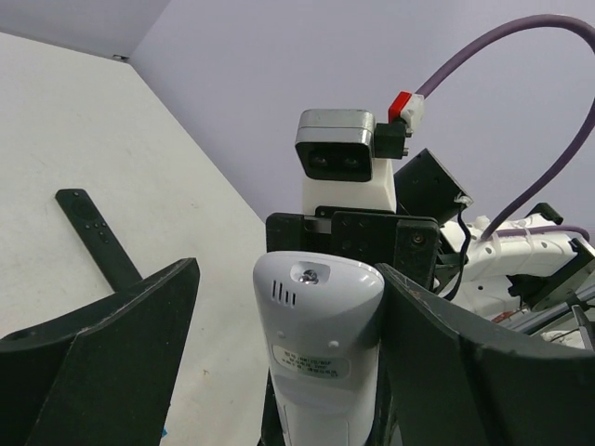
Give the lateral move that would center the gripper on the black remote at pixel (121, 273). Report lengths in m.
Left 0.205 meters.
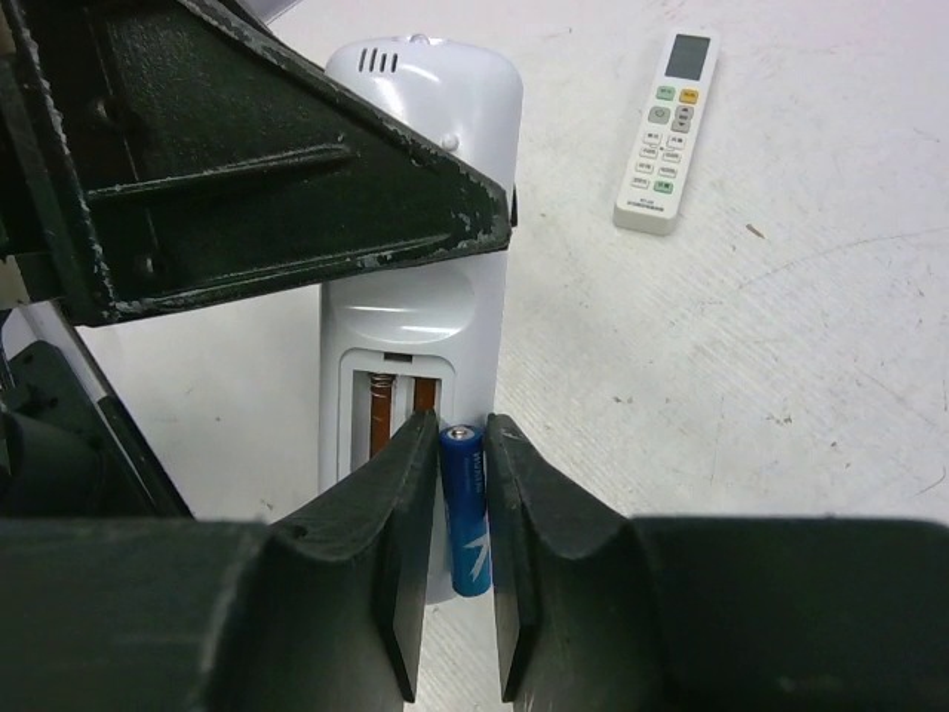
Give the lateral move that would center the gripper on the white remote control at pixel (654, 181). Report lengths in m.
Right 0.109 meters.
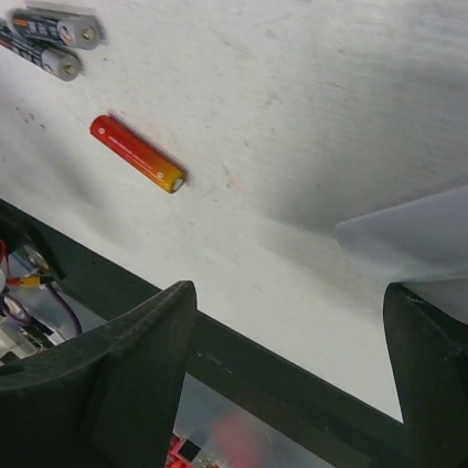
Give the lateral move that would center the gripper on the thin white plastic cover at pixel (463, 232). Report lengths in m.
Right 0.047 meters.
